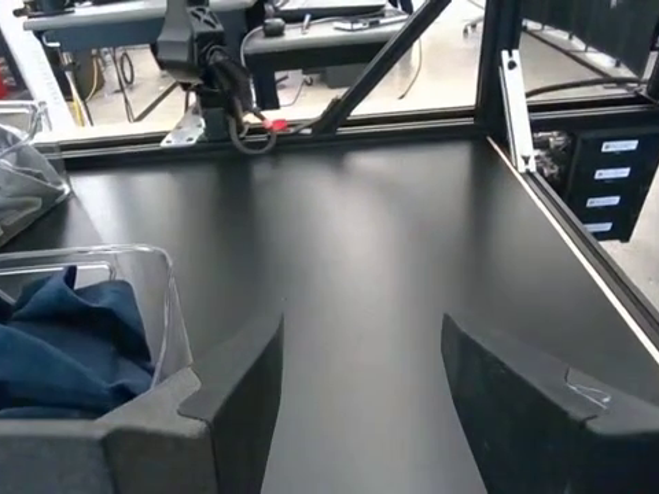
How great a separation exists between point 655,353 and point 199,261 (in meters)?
0.36

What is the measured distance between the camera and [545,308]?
0.34m

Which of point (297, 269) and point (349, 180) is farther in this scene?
point (349, 180)

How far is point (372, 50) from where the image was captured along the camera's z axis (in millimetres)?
928

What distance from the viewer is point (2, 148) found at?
1.527 ft

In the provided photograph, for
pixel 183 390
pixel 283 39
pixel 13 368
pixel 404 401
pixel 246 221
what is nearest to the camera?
pixel 183 390

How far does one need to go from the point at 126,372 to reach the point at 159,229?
0.27 metres

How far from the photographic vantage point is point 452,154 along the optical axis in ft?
1.81

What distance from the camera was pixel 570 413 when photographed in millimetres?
60

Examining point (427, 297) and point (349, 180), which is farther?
point (349, 180)

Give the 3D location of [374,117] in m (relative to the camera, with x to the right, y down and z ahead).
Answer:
(0.063, -0.183, 0.630)

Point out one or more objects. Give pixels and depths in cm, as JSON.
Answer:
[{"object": "navy towel", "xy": [18, 342], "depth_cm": 18.1}]

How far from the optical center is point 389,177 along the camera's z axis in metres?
0.52

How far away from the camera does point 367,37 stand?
912 millimetres

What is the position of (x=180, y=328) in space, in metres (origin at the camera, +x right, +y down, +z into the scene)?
(-0.080, 0.044, 0.238)

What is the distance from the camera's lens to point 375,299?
0.35m

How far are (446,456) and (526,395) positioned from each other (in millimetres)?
204

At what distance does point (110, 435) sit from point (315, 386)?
26.7cm
